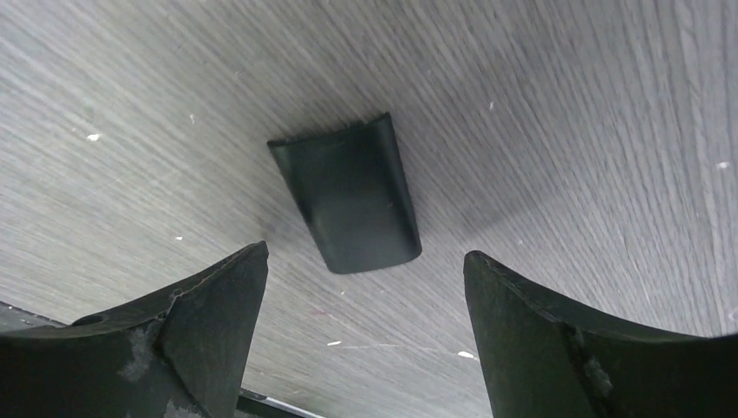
Quick check: width of the small dark cover plate? I need it in centimeters. Tell me briefly.
Best guess: 3.9 cm.
From the camera, how far is the small dark cover plate? I need it in centimeters. Tell me briefly.
Estimated at 12.0 cm.
